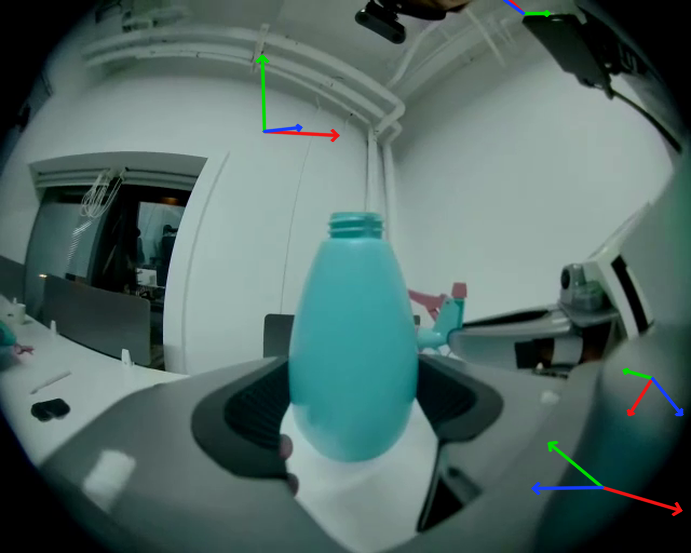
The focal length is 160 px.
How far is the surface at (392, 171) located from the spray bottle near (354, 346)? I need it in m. 1.616
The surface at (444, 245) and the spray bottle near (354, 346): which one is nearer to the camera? spray bottle near (354, 346)
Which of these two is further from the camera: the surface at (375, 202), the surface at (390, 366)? surface at (375, 202)
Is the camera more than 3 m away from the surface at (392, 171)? no
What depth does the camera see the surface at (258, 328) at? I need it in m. 0.697
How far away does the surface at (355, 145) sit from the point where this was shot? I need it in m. 1.171
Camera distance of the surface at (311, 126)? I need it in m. 0.958
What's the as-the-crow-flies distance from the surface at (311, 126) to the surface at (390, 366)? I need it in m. 1.500
